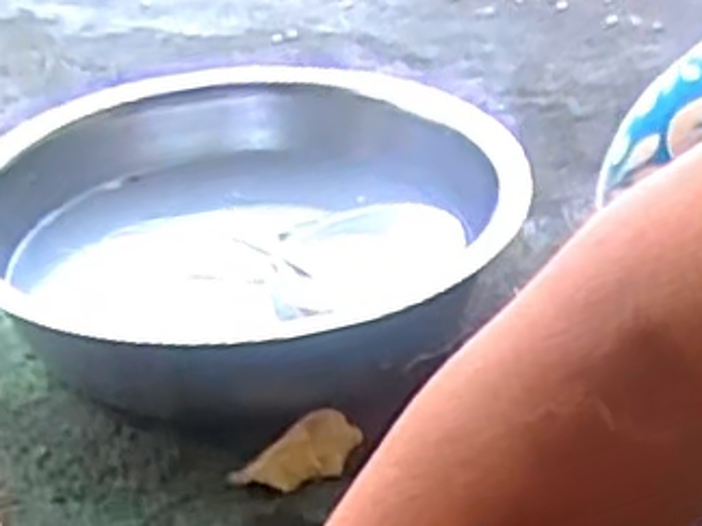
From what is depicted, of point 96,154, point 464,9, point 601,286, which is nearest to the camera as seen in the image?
point 601,286

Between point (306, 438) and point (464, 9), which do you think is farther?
point (464, 9)

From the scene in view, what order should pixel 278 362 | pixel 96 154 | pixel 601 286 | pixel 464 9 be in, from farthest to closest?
1. pixel 464 9
2. pixel 96 154
3. pixel 278 362
4. pixel 601 286

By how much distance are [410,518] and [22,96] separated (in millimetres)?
950

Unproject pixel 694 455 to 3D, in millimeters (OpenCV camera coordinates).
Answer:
(81, 46, 303)

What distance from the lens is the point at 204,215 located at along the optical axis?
90.1 centimetres

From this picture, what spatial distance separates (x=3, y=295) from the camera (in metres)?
0.679

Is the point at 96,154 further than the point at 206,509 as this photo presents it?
Yes

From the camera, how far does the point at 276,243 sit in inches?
32.83

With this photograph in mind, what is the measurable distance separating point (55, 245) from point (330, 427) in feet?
0.823

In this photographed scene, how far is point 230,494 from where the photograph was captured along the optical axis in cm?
67.9

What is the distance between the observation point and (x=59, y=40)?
1257mm

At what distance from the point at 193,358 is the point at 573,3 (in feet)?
2.633

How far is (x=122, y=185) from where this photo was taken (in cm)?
89.6

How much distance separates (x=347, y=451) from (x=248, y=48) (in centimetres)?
63.4

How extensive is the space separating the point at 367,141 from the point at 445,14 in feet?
1.436

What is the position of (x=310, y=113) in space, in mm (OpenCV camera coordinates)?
(-29, -109, 911)

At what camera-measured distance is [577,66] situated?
3.866 feet

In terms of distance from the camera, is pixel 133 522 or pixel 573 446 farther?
pixel 133 522

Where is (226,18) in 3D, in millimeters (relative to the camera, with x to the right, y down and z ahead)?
(-130, -256, 1302)

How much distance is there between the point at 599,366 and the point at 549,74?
901 mm

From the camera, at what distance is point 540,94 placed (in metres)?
1.138

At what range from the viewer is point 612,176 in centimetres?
42.2
